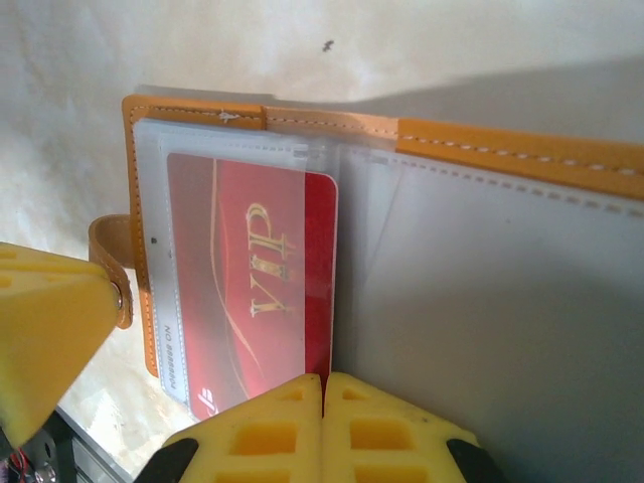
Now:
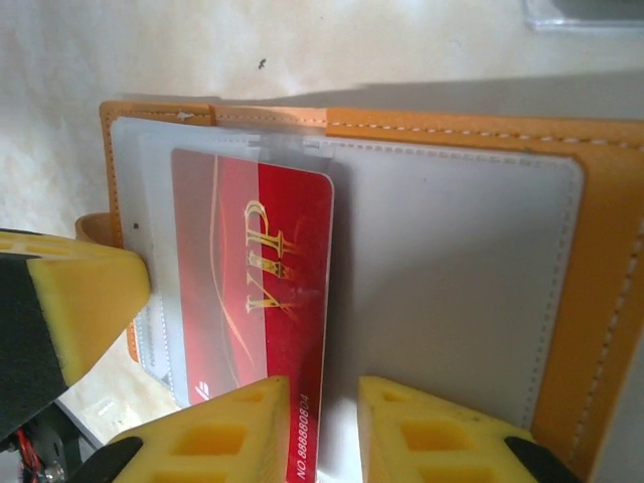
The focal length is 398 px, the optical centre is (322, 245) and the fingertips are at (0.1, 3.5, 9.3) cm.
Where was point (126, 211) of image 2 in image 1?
[147, 218]
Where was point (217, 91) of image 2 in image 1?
[268, 74]
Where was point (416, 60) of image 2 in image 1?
[526, 48]
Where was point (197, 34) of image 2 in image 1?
[248, 10]
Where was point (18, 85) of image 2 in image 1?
[16, 59]
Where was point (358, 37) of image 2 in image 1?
[455, 19]
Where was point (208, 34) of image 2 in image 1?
[262, 10]
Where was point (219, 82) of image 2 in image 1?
[271, 63]
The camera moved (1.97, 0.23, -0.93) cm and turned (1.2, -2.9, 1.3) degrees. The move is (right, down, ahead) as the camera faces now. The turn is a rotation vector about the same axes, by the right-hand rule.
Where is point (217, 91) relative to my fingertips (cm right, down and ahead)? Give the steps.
In image 1: (268, 74)
Lens distortion: small
With the camera's turn undone = (268, 74) rotated by (-1.2, 2.9, -1.3) degrees = (285, 86)
Parallax in x = 285 - 217 = 68 px
Pixels from centre = 285 - 322 = -37 px
Depth = (focal length * move right - pixels from centre * move ahead) / parallax = (398 * 1.97 - (-37) * (-0.93)) / 68 = (784.06 - 34.41) / 68 = 749.65 / 68 = 11.0 cm
Right of the camera = (x - centre x) * depth / focal length = (217 - 322) * 11.0 / 398 = -2.9 cm
Down from the camera = (y - centre y) * depth / focal length = (91 - 245) * 11.0 / 398 = -4.3 cm
Offset = (right, down, depth) - fingertips = (-2.9, -4.3, 11.0) - (0.1, 3.5, 9.3) = (-3.0, -7.8, 1.7) cm
Is that point where the fingertips would close? no
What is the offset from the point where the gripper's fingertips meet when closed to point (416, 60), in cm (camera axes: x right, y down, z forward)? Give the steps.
In image 1: (526, 48)
Lens distortion: small
With the camera's turn undone = (526, 48) rotated by (-1.2, 2.9, -1.3) degrees = (545, 48)
Parallax in x = 545 - 416 = 129 px
Pixels from centre = 545 - 322 = 223 px
Depth = (focal length * move right - pixels from centre * move ahead) / parallax = (398 * 1.97 - 223 * (-0.93)) / 129 = (784.06 - (-207.39)) / 129 = 991.45 / 129 = 7.7 cm
Right of the camera = (x - centre x) * depth / focal length = (416 - 322) * 7.7 / 398 = 1.8 cm
Down from the camera = (y - centre y) * depth / focal length = (60 - 245) * 7.7 / 398 = -3.6 cm
Offset = (right, down, depth) - fingertips = (1.8, -3.6, 7.7) - (0.1, 3.5, 9.3) = (1.7, -7.1, -1.6) cm
Is that point where the fingertips would close? no
